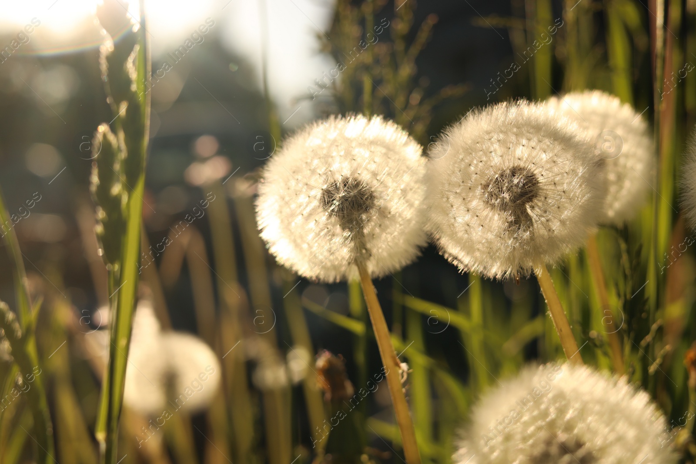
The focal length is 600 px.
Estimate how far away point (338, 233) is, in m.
0.177
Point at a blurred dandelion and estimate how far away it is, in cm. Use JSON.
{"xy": [613, 147], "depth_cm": 19.3}
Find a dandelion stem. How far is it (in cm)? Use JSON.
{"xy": [605, 305], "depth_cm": 18.2}
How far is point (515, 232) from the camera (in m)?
0.160
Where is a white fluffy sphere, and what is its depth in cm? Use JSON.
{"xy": [512, 189], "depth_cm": 16.7}
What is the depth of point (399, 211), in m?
0.172
